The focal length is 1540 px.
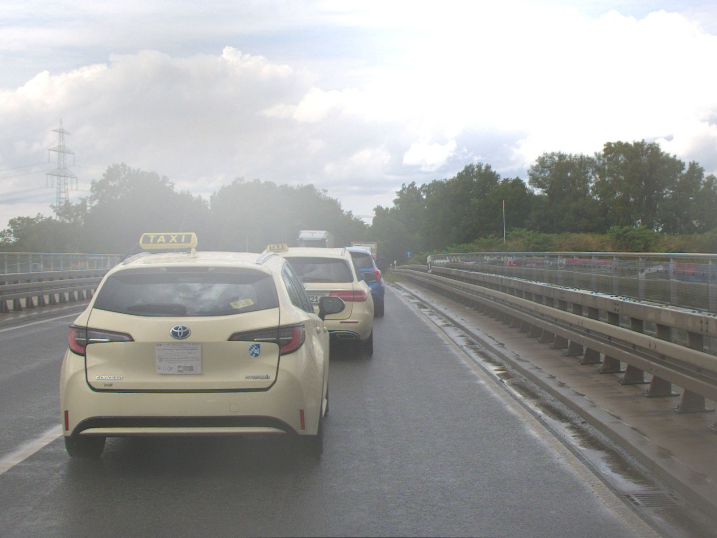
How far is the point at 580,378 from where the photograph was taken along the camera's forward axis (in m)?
16.5

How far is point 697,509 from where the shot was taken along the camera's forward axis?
8.91 metres

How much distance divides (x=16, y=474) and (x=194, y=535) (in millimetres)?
2495

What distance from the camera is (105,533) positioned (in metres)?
7.93

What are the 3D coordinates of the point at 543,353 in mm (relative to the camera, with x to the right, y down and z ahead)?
(2460, 1108, 20369)

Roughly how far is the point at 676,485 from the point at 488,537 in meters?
2.07

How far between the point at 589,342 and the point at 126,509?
887cm

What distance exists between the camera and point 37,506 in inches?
351

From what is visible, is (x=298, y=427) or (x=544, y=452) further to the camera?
(x=544, y=452)

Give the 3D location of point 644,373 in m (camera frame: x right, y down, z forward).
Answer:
(2.84, 1.03, 15.27)

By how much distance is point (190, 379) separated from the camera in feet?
31.4

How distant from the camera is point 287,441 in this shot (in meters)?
9.64

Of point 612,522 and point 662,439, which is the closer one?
point 612,522

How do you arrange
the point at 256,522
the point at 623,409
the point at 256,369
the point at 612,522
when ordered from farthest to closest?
1. the point at 623,409
2. the point at 256,369
3. the point at 256,522
4. the point at 612,522

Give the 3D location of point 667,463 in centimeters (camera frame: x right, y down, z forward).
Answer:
(203, 127, 1007)

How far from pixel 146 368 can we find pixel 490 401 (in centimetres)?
621

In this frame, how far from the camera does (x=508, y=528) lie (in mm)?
8228

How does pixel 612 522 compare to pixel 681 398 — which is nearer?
pixel 612 522

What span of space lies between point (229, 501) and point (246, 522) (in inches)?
27.8

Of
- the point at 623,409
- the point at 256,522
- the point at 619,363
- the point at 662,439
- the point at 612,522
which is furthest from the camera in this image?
the point at 619,363

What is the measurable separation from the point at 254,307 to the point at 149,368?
1188 millimetres

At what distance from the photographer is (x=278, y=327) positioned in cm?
971

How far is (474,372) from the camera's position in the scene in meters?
18.2
